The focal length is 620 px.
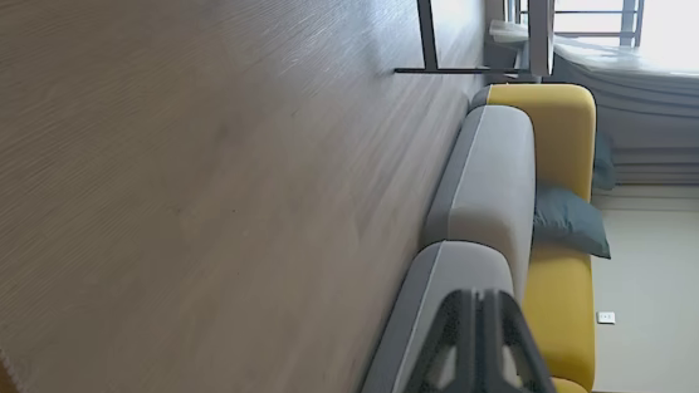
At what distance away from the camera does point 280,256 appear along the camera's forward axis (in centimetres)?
114.6

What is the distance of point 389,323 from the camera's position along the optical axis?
1653 millimetres

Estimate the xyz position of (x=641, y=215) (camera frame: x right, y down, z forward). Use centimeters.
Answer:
(168.7, 10.1, 333.6)

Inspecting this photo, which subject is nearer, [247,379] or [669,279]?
[247,379]

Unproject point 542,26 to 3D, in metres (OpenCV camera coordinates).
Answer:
(0.421, -0.381, 1.325)

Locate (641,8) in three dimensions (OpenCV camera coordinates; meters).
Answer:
(1.666, -1.112, 3.337)

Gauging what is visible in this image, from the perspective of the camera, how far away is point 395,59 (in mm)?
1797

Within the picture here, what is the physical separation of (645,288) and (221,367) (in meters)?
2.441

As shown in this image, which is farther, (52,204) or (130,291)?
(130,291)

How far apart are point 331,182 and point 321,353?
1.191 feet

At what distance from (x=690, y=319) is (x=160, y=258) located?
8.161 ft

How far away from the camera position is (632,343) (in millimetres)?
2474

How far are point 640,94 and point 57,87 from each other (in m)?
3.346

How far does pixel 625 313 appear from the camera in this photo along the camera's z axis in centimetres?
265.1

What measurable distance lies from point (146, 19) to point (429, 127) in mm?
1448

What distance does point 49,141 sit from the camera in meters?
0.688

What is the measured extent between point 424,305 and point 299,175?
0.594 m

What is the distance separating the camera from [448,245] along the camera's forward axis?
74.32 inches

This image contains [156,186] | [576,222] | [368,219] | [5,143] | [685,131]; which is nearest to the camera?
[5,143]

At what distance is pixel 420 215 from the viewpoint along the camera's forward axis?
208.7cm

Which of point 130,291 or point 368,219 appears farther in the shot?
point 368,219

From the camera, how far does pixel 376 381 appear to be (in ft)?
4.784

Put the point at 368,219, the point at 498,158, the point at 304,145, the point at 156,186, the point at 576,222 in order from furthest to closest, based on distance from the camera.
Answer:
the point at 576,222, the point at 498,158, the point at 368,219, the point at 304,145, the point at 156,186
